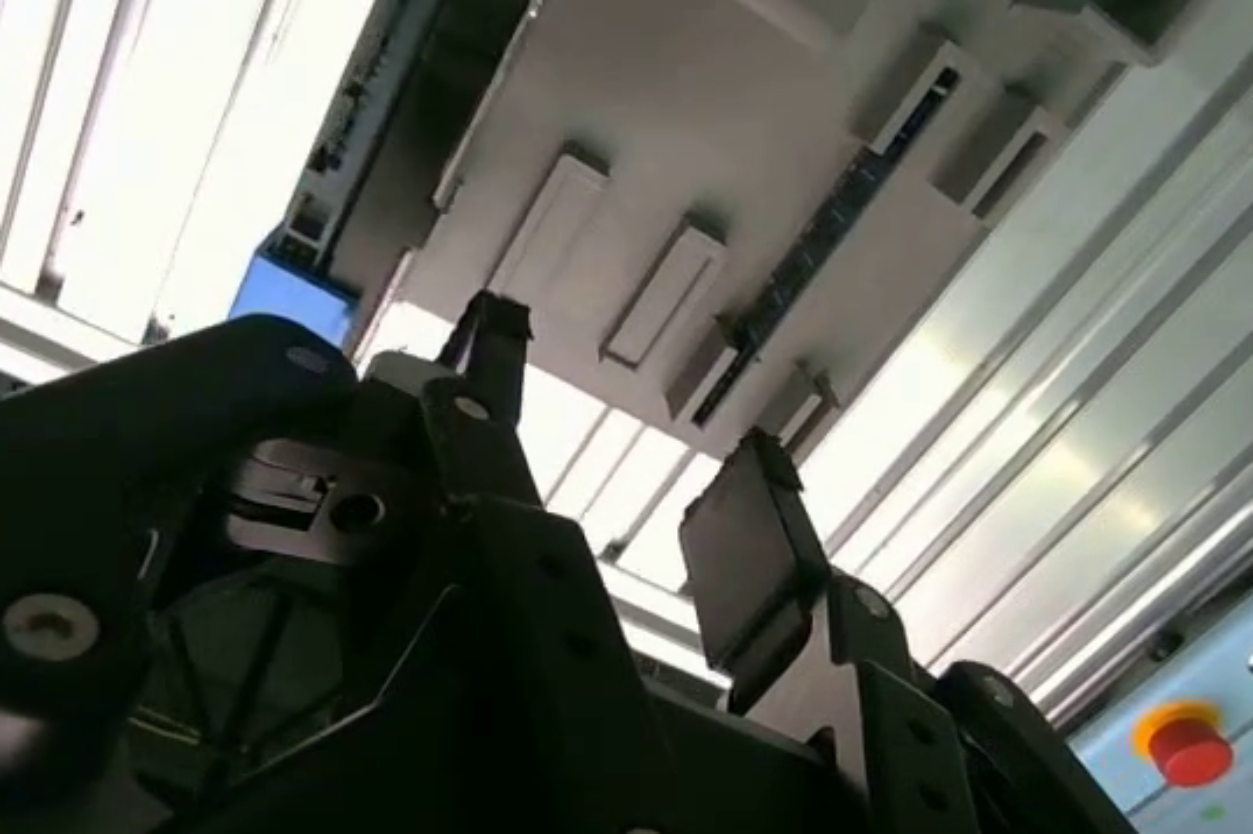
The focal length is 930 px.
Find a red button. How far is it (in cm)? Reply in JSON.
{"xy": [1184, 741], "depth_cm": 38.8}
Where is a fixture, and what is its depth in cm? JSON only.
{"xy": [753, 57], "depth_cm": 28.5}
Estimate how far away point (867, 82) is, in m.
0.289
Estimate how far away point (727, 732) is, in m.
0.090
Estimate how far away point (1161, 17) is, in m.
0.253
